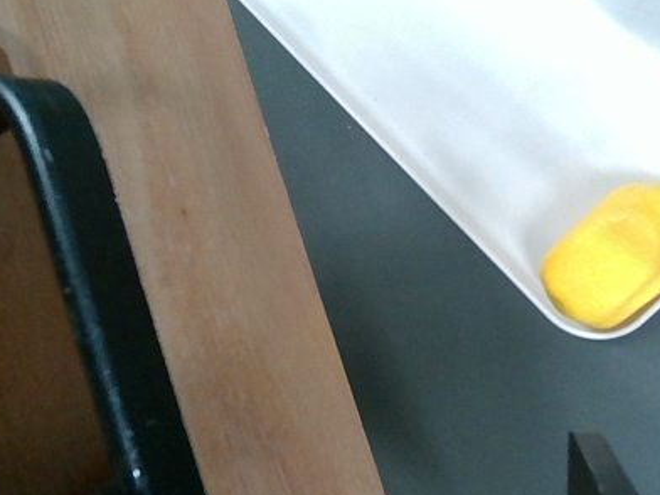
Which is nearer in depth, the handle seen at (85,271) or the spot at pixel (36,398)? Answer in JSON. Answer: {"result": "handle seen at (85,271)"}
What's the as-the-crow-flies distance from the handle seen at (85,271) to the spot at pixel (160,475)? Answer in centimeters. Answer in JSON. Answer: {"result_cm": 3.8}
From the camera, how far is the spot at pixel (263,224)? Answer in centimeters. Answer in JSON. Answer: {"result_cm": 20.5}
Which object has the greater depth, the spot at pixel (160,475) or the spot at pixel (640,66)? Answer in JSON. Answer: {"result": "spot at pixel (640,66)"}
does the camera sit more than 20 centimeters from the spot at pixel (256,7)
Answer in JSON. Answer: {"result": true}
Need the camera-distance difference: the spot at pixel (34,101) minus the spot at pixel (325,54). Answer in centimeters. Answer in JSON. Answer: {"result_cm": -27.9}
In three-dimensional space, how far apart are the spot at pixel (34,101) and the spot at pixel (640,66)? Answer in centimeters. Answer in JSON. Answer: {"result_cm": 28.2}
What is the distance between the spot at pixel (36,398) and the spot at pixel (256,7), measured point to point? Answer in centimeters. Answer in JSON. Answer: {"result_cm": 34.0}
